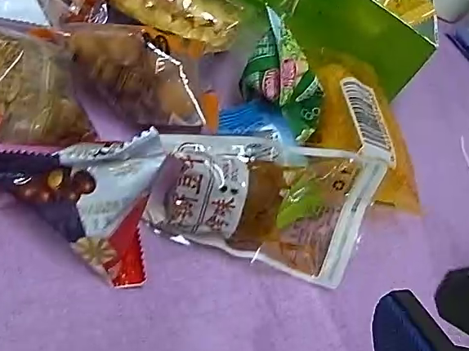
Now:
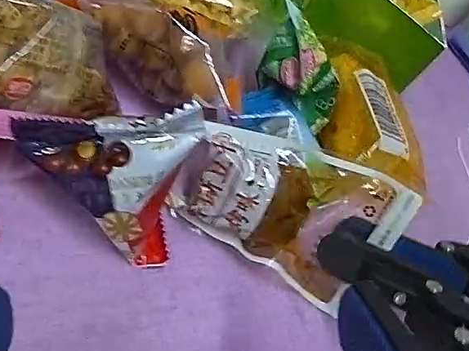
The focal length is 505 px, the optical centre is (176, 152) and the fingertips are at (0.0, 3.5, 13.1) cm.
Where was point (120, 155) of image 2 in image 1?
[85, 183]
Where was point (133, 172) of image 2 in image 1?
[100, 199]
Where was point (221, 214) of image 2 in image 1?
[201, 222]
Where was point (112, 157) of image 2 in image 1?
[78, 185]
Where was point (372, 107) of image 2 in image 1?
[356, 115]
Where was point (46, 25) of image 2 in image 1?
[15, 60]
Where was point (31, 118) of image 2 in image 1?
[2, 151]
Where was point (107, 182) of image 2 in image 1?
[77, 209]
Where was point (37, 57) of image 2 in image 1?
[4, 92]
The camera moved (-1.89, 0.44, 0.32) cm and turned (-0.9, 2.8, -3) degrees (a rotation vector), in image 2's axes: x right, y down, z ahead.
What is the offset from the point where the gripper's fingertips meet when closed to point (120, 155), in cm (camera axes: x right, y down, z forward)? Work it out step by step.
Same point in image 1: (85, 183)
Lens distortion: small
Without the rotation = (85, 183) rotated by (0.9, -2.8, 3) degrees = (58, 170)
Shift in x = 58 − 120 = -62 px
Pixels from centre = 58 − 176 = -118 px
Depth = (focal length × move right − pixels from centre × move ahead) ÷ shift = (505 × (-1.89) − (-118) × 0.32) ÷ (-62) = (-954.45 − (-37.76)) ÷ (-62) = -916.69 ÷ (-62) = 14.8 cm
Right of the camera = (x − centre x) × depth ÷ focal length = (120 − 176) × 14.8 ÷ 505 = -1.6 cm
Down from the camera = (y − centre y) × depth ÷ focal length = (155 − 152) × 14.8 ÷ 505 = 0.1 cm
Offset = (right, down, depth) − fingertips = (-1.6, 0.1, 14.8) − (0.0, 3.5, 13.1) = (-1.6, -3.4, 1.7) cm
Is that point where the fingertips would close? no
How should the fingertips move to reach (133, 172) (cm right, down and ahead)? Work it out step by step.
Same point in image 1: (100, 199)
Lens distortion: small
Without the rotation = (100, 199) rotated by (0.9, -2.8, 3) degrees = (73, 187)
Shift in x = 73 − 133 = -60 px
Pixels from centre = 73 − 176 = -103 px
Depth = (focal length × move right − pixels from centre × move ahead) ÷ shift = (505 × (-1.89) − (-103) × 0.32) ÷ (-60) = (-954.45 − (-32.96)) ÷ (-60) = -921.49 ÷ (-60) = 15.4 cm
Right of the camera = (x − centre x) × depth ÷ focal length = (133 − 176) × 15.4 ÷ 505 = -1.3 cm
Down from the camera = (y − centre y) × depth ÷ focal length = (172 − 152) × 15.4 ÷ 505 = 0.6 cm
Offset = (right, down, depth) − fingertips = (-1.3, 0.6, 15.4) − (0.0, 3.5, 13.1) = (-1.3, -2.9, 2.3) cm
Is that point where the fingertips would close? no
